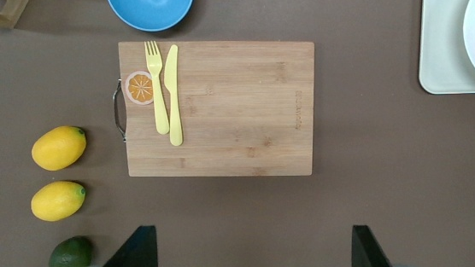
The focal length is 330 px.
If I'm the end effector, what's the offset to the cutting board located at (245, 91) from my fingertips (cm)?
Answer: left by 4.3 cm, up by 5.4 cm, forward by 41.1 cm
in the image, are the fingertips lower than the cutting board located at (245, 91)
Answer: yes
